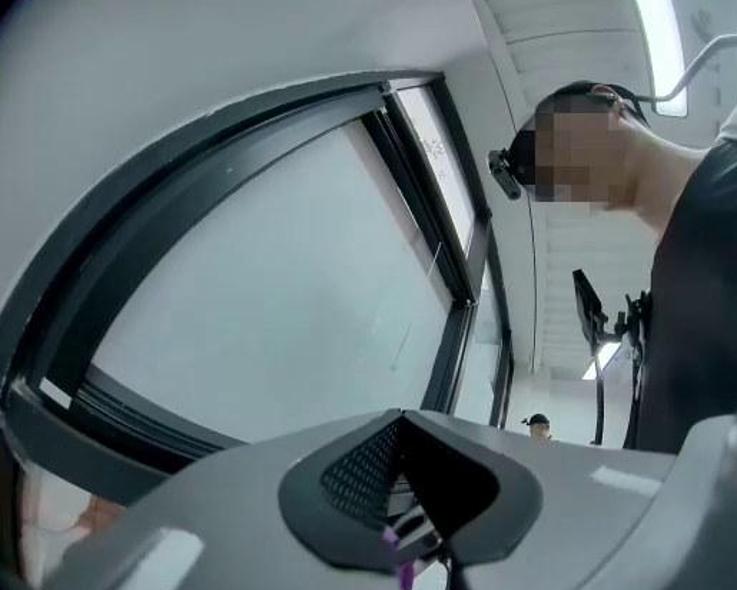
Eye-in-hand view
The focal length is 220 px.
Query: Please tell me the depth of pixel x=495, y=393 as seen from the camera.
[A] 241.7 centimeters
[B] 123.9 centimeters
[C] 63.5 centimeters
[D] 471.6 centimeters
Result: A
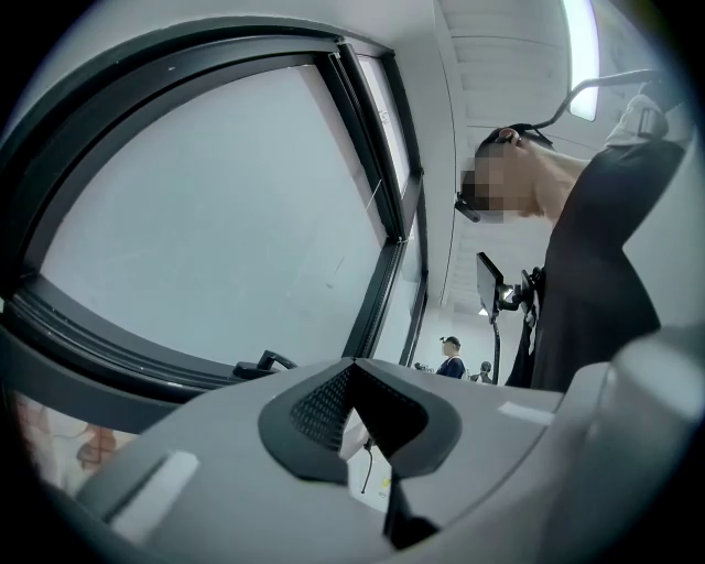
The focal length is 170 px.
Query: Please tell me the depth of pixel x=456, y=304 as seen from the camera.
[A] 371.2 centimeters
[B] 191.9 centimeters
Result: A
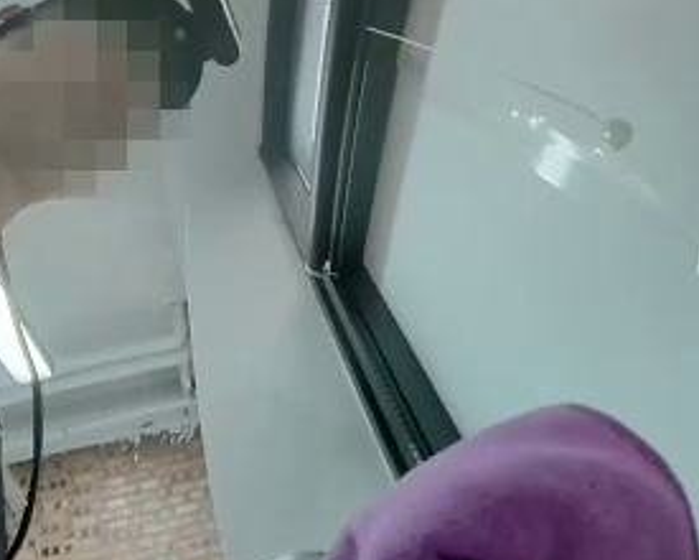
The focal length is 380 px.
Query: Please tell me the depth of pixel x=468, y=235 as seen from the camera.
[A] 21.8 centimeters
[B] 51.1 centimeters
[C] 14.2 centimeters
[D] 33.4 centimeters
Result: B
